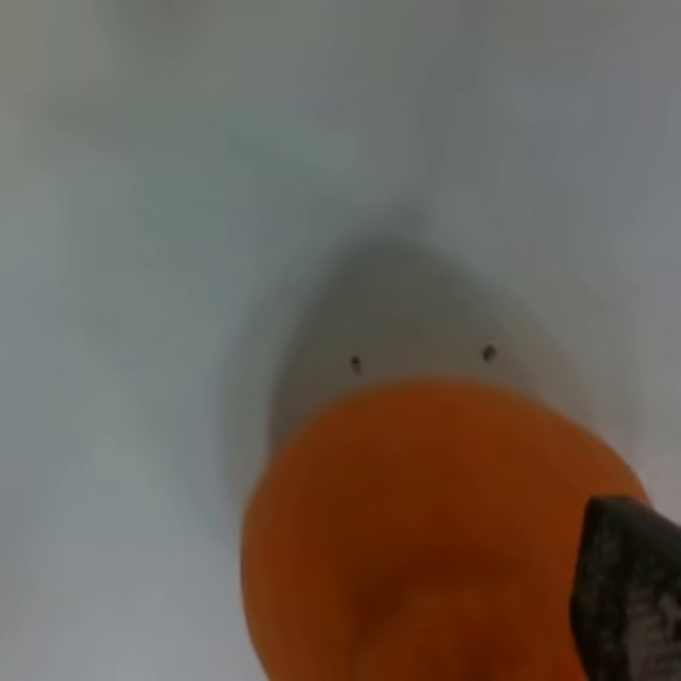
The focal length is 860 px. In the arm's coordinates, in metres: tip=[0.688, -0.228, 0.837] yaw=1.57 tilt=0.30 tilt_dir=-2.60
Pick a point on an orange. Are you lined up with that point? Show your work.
Orange: at (440, 539)
Where the gripper would land: (288, 409)
Offset right in the image ~ 0.032 m
Offset up in the image ~ -0.016 m
Image right, in the arm's axes = (cos(yaw), sin(yaw)) = (cos(1.57), sin(1.57)) = (0.001, 1.000)
Image up, in the arm's axes = (-sin(yaw), cos(yaw)) = (-1.000, 0.001)
Move = offset right * image right + offset up * image up = 0.032 * (0.001, 1.000) + (-0.016) * (-1.000, 0.001) = (0.016, 0.032) m
Target = tip + move = (0.688, -0.228) + (0.016, 0.032) = (0.704, -0.196) m
Distance to move = sqrt(0.016**2 + 0.032**2) = 0.036 m
Lined up (within 0.02 m)? 0.036 >= 0.02, so no
